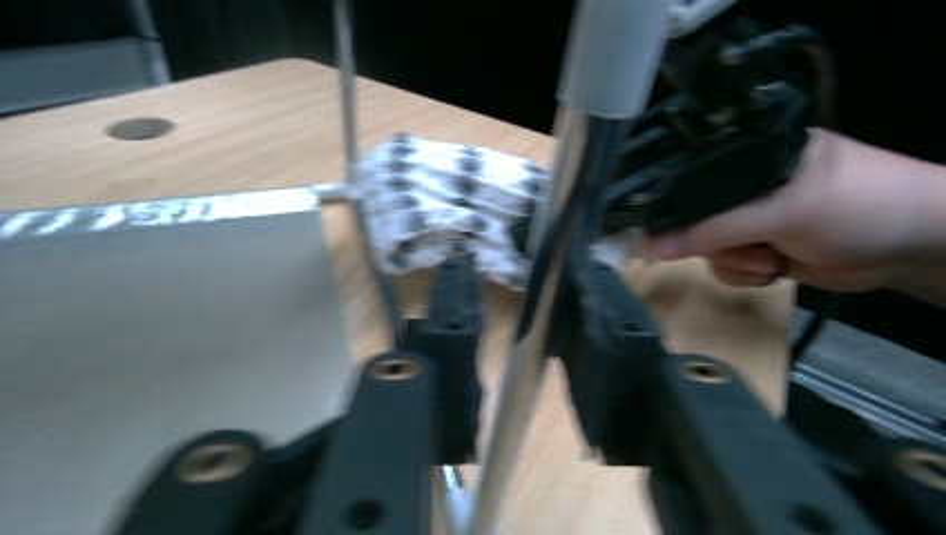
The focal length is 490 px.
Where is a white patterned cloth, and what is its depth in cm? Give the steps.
Pixel: (447, 195)
Opposite edges: (363, 197), (515, 224)
Span in pixels = √((515 - 363)² + (224 - 197)²) = 154 px
Real span ≈ 7.6 cm
Distance from the camera = focal length · real span / span in pixels = 490 · 7.6 / 154 = 24.2 cm
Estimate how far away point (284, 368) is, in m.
0.231
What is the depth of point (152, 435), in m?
0.198
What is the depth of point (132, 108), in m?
0.447
